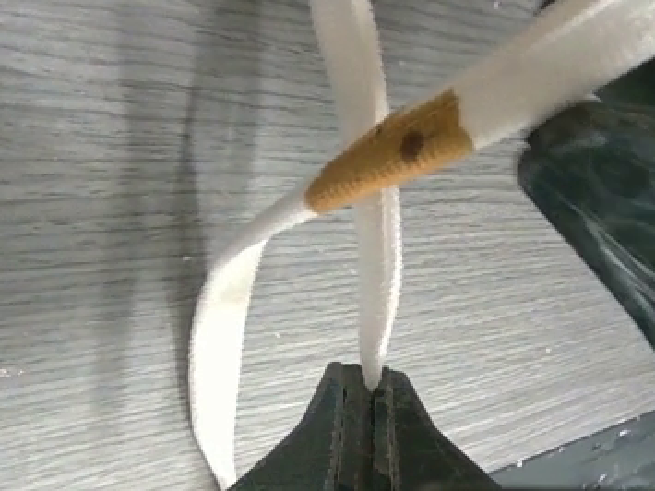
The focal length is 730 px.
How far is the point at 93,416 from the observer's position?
0.547 feet

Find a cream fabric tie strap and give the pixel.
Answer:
(381, 244)

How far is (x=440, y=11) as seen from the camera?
17.7 centimetres

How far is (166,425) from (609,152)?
0.132 m

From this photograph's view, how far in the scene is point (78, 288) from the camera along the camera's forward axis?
0.499 ft

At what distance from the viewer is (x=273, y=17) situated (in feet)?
0.502

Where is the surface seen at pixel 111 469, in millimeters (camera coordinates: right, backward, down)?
(-52, -176, 54)

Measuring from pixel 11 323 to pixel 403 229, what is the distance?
10.1cm

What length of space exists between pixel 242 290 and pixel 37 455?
0.190ft

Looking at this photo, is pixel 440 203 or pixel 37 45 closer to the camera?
pixel 37 45

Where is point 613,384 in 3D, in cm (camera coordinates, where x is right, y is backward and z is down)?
(13.4, -32.7, 6.5)

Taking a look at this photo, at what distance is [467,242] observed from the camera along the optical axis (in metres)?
0.220

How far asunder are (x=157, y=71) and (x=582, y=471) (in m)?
0.300

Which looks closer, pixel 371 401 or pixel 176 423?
pixel 371 401

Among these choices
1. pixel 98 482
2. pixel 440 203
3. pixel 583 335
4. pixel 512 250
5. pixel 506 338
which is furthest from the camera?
pixel 583 335

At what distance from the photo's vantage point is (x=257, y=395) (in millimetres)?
195

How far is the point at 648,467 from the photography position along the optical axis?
1.332 feet

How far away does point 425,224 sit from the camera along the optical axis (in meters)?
0.205
